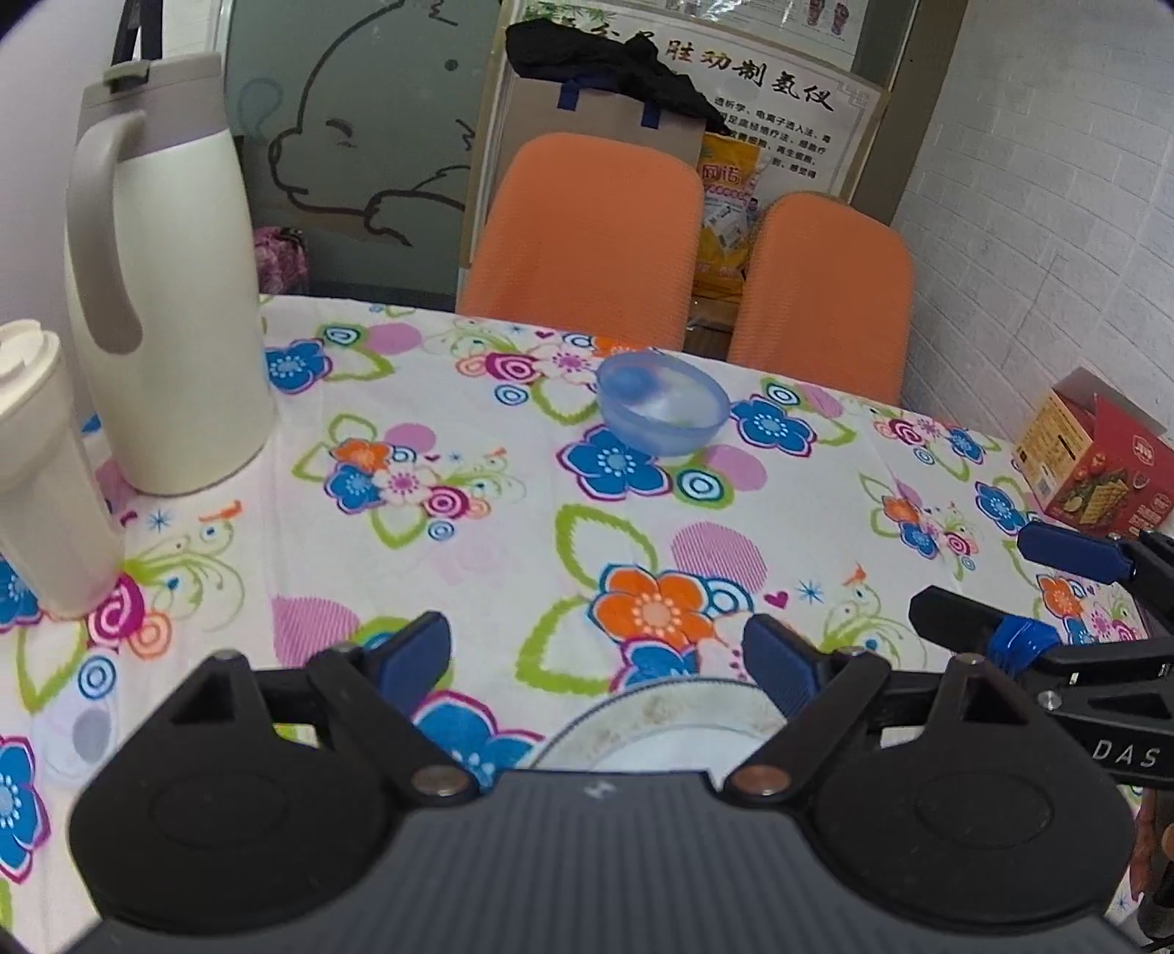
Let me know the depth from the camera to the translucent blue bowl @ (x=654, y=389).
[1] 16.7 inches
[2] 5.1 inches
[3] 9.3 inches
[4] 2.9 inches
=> 1
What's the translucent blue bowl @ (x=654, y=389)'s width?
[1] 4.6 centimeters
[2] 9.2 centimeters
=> 2
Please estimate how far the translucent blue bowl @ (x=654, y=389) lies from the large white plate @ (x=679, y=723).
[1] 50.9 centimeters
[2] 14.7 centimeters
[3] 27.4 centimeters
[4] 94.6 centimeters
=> 3
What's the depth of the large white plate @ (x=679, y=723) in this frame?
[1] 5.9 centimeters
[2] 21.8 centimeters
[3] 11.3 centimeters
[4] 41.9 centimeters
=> 2
